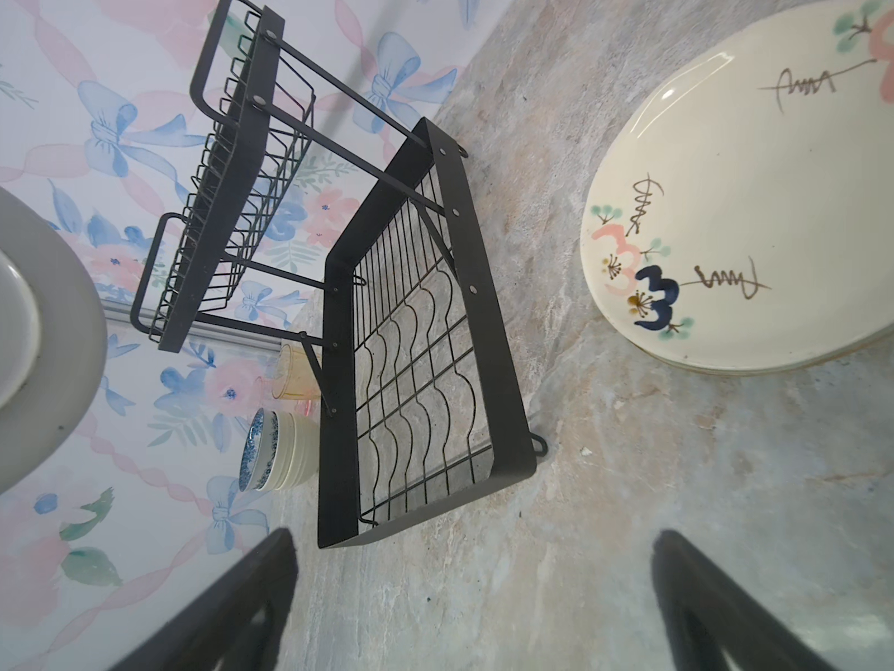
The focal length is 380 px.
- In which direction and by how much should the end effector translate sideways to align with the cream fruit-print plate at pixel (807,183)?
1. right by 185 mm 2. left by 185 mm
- 1
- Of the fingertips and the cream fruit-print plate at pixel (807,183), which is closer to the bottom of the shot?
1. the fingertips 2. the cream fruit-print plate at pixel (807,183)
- 1
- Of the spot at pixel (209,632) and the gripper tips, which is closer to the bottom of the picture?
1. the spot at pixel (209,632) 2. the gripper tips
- 1
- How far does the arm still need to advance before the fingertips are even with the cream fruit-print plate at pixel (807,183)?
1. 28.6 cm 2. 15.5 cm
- 2
